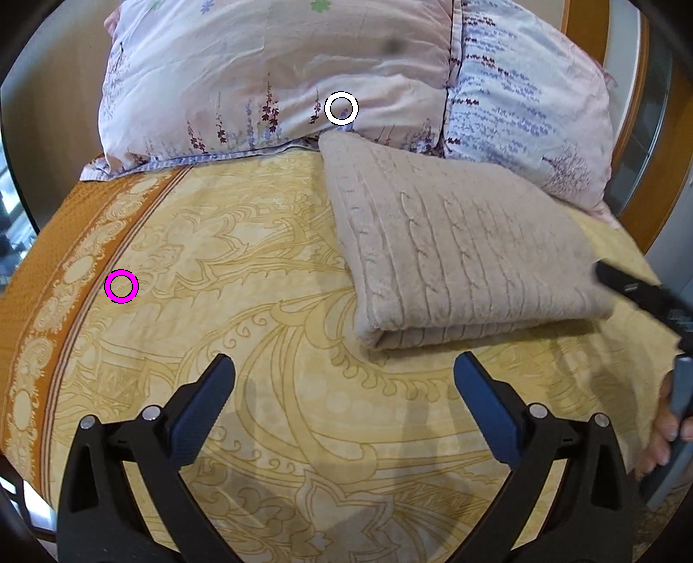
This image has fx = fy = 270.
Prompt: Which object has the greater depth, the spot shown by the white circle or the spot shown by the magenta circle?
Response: the spot shown by the white circle

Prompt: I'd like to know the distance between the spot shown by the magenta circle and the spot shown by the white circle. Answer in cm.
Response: about 29.3 centimetres

